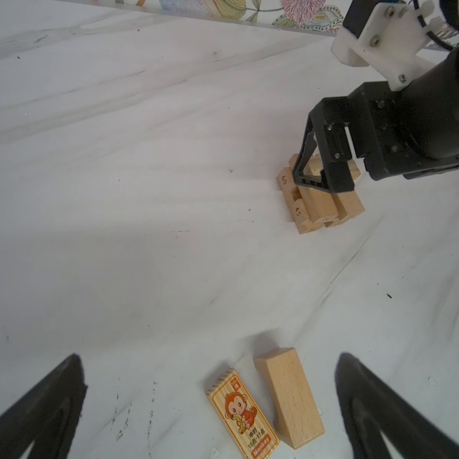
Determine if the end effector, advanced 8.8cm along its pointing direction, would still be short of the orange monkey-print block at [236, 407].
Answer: No
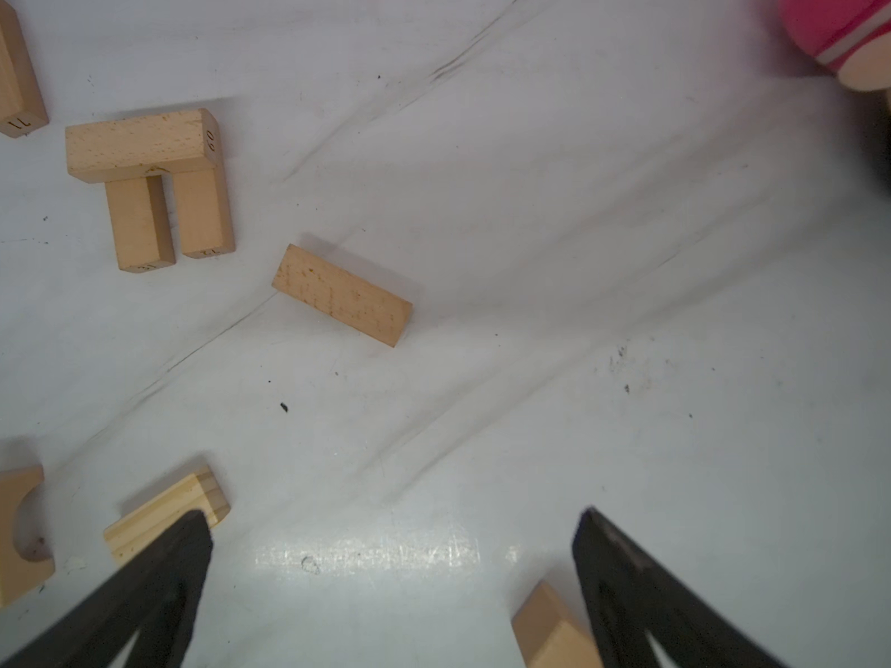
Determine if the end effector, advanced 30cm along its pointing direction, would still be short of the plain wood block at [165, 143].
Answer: No
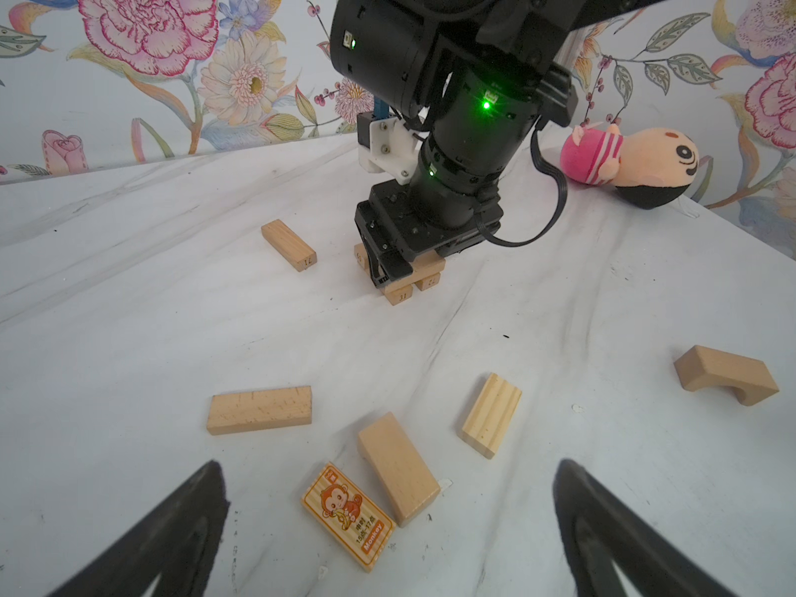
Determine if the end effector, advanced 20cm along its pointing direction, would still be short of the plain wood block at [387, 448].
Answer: No
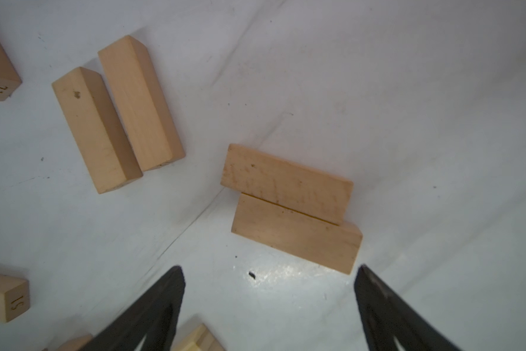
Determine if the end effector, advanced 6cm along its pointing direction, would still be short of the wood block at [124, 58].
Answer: Yes
